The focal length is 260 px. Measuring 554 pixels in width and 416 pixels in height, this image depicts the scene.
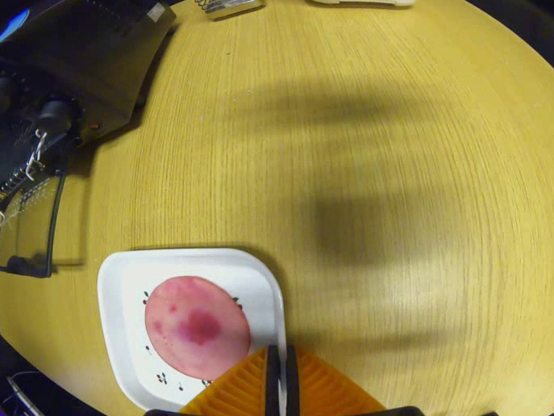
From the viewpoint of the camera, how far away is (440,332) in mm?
108

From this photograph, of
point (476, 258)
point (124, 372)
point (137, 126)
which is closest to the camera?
point (476, 258)

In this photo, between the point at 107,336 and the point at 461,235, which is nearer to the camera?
the point at 461,235

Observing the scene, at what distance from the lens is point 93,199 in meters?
0.218

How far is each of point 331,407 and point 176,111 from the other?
0.843 feet

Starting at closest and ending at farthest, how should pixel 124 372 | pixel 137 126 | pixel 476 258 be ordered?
1. pixel 476 258
2. pixel 124 372
3. pixel 137 126

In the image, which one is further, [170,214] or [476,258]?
[170,214]

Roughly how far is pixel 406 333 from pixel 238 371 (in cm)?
9.4

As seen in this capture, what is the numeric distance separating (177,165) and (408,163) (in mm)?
162

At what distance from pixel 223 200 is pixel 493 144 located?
0.624ft

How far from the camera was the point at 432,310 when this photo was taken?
11.4cm

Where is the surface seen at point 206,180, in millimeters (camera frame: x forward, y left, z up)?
(178, 50, 23)

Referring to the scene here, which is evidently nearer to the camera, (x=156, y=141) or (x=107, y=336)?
(x=107, y=336)

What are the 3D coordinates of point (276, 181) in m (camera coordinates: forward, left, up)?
(0.161, 0.001, 0.019)

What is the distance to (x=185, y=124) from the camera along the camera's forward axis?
19.8 centimetres

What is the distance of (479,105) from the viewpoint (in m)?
0.129

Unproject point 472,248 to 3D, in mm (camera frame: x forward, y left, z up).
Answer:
(114, -111, -22)

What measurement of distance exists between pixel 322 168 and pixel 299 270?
7.0cm

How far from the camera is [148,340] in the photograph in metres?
0.157

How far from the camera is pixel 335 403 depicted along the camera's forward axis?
6.9 cm

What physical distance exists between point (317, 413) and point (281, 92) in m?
0.217

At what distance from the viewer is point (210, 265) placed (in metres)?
0.155

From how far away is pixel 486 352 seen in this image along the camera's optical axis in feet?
0.303
